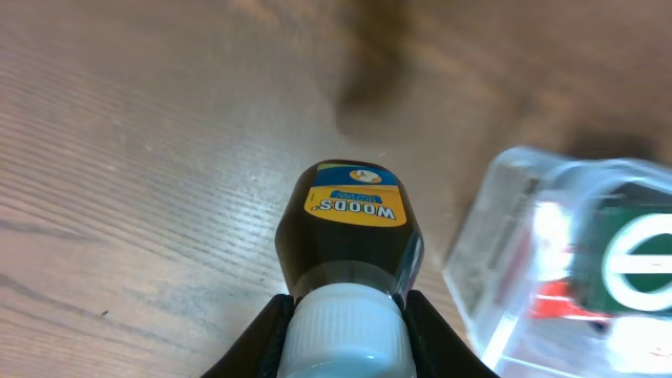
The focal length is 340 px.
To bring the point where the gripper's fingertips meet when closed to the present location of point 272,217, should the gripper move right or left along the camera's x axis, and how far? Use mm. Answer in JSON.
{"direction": "left", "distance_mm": 46}

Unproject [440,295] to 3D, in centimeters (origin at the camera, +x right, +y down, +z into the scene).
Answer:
(8.0, 8.3, 26.6)

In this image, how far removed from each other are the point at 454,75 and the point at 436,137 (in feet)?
0.134

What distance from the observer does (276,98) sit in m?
0.221

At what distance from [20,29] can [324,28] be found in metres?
0.186

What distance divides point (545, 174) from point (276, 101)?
0.531ft

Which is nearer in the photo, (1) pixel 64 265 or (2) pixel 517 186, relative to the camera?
(2) pixel 517 186

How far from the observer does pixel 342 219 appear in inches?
3.88

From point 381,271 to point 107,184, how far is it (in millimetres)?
230

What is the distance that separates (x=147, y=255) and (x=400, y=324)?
0.776ft

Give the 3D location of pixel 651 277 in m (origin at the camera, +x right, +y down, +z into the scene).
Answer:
(0.177, 0.050, 0.191)

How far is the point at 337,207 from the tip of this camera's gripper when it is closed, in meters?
0.030

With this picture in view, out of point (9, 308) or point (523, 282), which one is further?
point (9, 308)

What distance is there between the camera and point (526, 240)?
0.167 m

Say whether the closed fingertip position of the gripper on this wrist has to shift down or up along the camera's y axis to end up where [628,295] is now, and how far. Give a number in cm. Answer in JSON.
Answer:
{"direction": "down", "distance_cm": 2.7}

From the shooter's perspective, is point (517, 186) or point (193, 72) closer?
point (517, 186)

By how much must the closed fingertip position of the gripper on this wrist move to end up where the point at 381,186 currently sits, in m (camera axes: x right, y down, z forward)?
(0.016, -0.035, 0.026)

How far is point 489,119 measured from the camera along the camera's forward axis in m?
0.227

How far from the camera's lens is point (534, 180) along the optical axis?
7.01 inches

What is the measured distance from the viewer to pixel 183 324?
0.270 m

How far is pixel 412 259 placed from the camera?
9.5 cm

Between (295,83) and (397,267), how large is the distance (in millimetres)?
162

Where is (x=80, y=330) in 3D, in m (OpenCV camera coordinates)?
(-0.207, 0.113, 0.271)

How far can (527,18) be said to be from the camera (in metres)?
0.209

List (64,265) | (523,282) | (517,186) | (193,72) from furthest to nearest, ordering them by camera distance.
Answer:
1. (64,265)
2. (193,72)
3. (517,186)
4. (523,282)

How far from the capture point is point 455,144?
23.1 cm

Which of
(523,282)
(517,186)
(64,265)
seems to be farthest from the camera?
(64,265)
